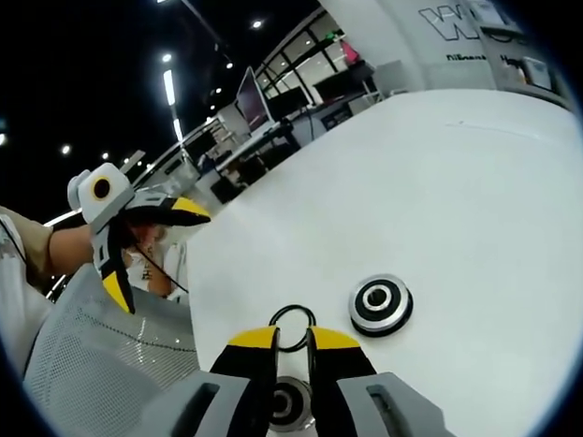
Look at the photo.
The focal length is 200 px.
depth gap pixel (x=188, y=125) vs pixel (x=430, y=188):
366.6 cm
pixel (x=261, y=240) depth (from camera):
29.3 cm
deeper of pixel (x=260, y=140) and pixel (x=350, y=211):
pixel (x=260, y=140)
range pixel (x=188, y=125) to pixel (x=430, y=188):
498.4 cm
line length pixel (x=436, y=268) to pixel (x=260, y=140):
60.6 cm
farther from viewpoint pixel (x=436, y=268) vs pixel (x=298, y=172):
pixel (x=298, y=172)
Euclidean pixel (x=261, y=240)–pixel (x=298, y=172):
22.5 cm
